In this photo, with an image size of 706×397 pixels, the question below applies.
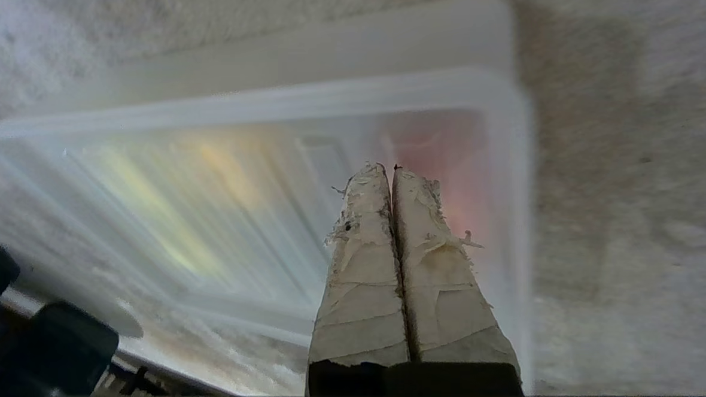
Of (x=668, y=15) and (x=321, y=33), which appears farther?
(x=321, y=33)

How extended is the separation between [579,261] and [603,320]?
6.1cm

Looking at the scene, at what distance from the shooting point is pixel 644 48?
0.14 metres

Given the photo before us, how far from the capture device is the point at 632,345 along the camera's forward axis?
0.26 m

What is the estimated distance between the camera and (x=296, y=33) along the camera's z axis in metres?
0.19

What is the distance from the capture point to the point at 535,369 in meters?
0.33

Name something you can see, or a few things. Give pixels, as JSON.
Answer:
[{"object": "box", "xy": [271, 102]}]

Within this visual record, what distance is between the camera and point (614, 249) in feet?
0.68

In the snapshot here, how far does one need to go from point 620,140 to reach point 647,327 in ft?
0.48

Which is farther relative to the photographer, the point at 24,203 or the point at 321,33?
the point at 24,203

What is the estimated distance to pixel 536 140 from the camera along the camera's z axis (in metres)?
0.18

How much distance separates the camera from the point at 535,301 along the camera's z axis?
26.1cm

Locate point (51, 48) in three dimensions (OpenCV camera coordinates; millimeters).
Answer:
(-207, -103, 265)

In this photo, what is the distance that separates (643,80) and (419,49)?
0.289 ft

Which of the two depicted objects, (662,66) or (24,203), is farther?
(24,203)

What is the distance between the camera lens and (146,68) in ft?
0.81

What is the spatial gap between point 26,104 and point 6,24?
0.09 meters

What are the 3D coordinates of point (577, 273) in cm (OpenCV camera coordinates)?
(13.5, 4.5, 22.9)
